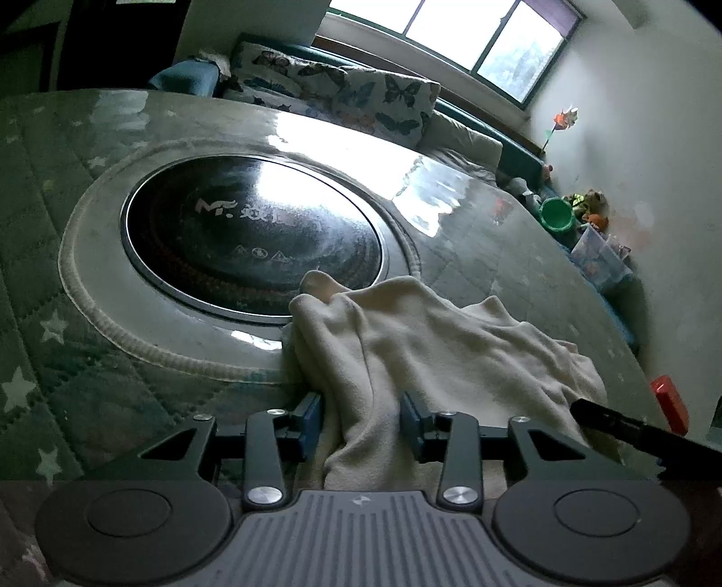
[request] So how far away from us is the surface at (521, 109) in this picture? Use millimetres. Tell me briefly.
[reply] The z-distance from the camera to the surface at (521, 109) is 2323 millimetres.
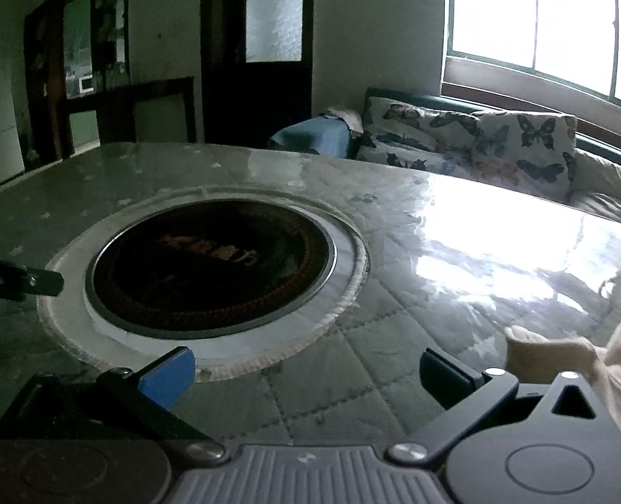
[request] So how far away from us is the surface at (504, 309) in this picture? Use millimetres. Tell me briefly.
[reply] The z-distance from the camera to the surface at (504, 309) is 237 millimetres.
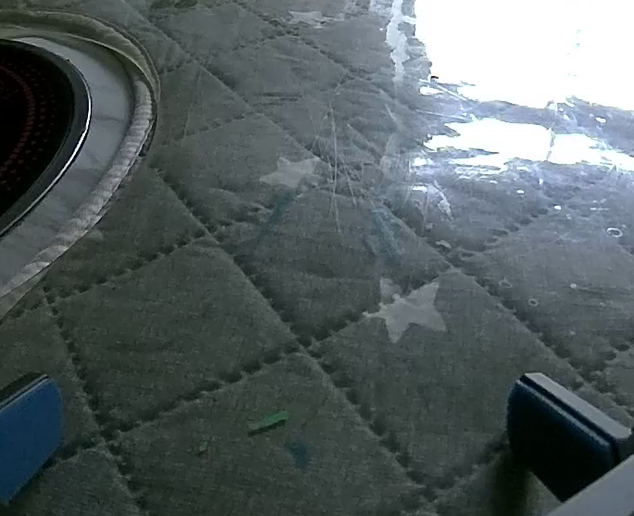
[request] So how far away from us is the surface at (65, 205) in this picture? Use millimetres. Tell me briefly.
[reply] The z-distance from the camera to the surface at (65, 205) is 220 millimetres.
